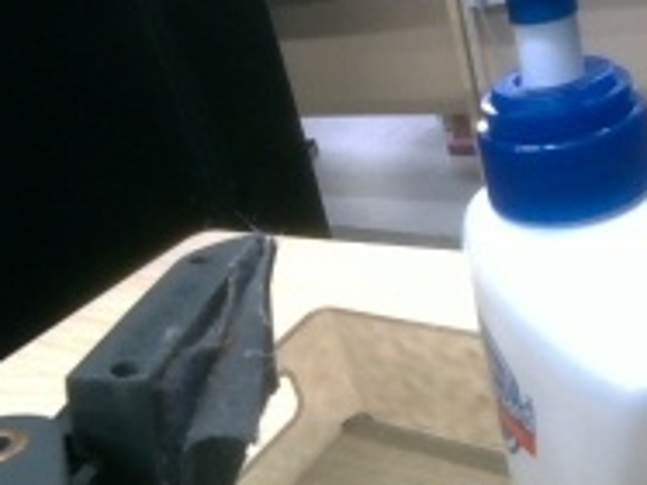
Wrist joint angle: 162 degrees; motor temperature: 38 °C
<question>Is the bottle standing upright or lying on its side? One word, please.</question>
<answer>Upright</answer>
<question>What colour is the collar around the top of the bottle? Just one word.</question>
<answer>Blue</answer>
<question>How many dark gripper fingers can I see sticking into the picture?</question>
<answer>Just one</answer>
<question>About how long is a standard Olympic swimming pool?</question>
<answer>An Olympic swimming pool is 50 metres long.</answer>
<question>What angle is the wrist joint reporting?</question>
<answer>162 degrees</answer>
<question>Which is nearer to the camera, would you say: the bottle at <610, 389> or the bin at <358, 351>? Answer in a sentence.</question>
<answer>Comparing how far the bottle at <610, 389> and the bin at <358, 351> are from the camera, the nearer is the bottle.</answer>
